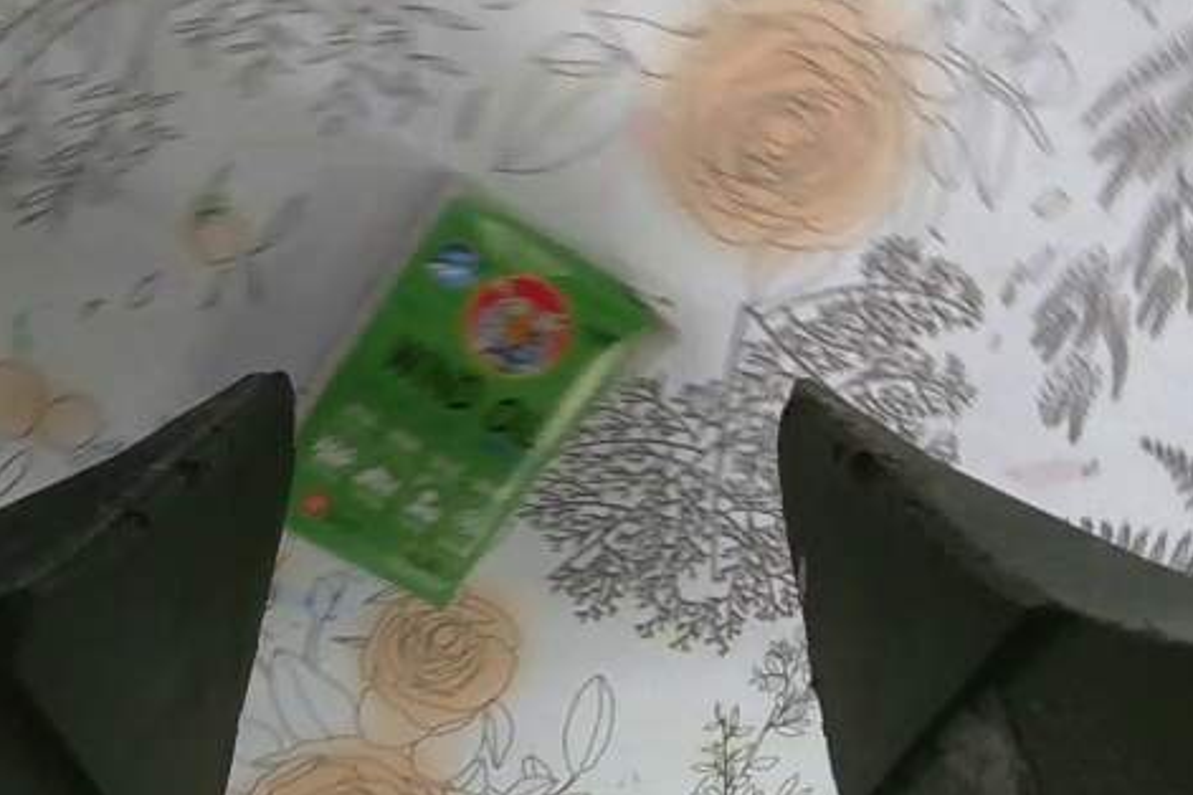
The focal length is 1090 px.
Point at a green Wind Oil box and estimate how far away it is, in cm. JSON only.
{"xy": [505, 330], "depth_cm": 15.0}
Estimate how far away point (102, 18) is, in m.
0.156
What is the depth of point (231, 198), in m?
0.165
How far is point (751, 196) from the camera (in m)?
0.171
